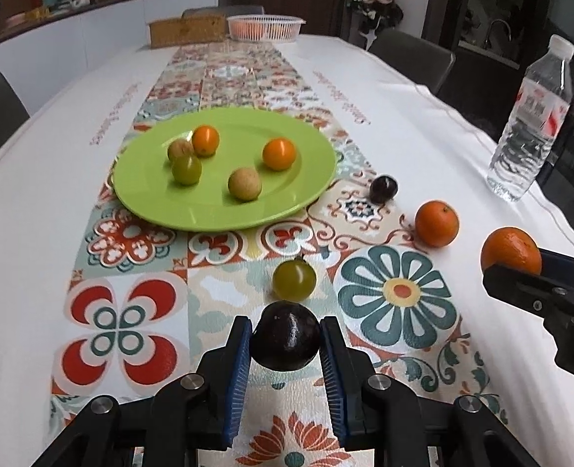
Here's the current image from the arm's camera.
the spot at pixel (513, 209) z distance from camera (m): 0.301
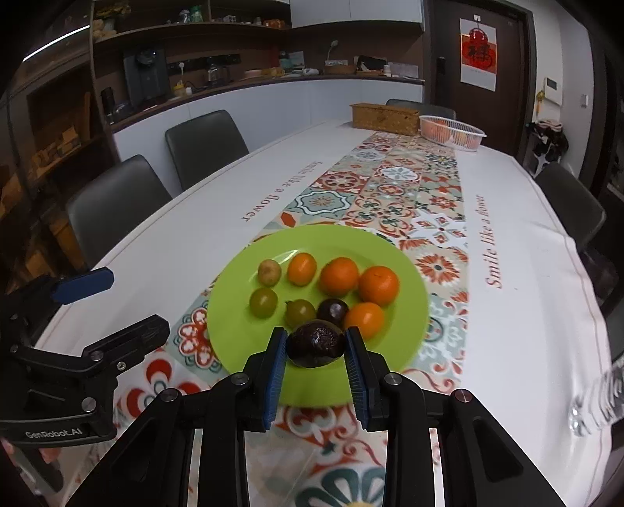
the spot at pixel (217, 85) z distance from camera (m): 1.120
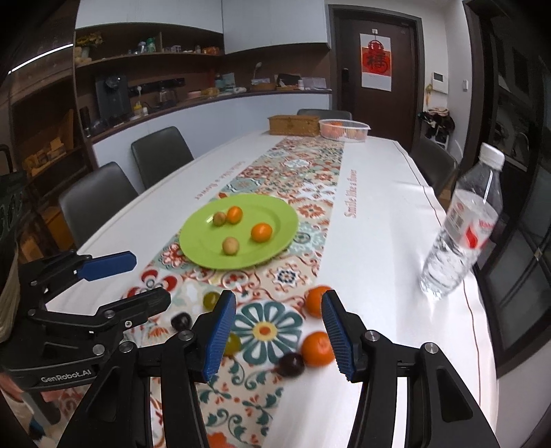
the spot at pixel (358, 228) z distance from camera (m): 0.379
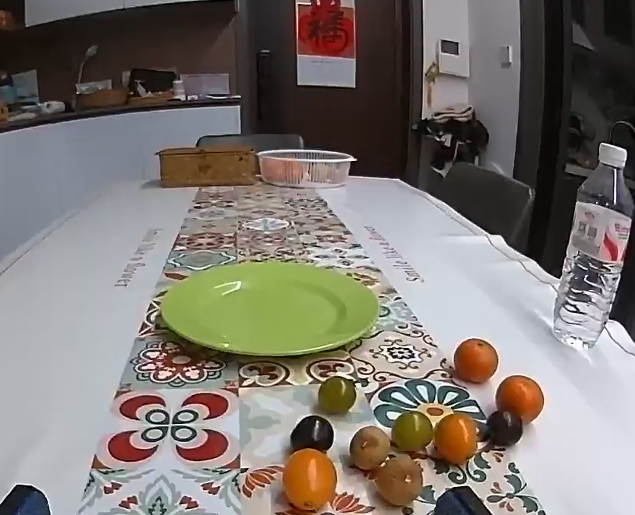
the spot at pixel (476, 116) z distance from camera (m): 2.358
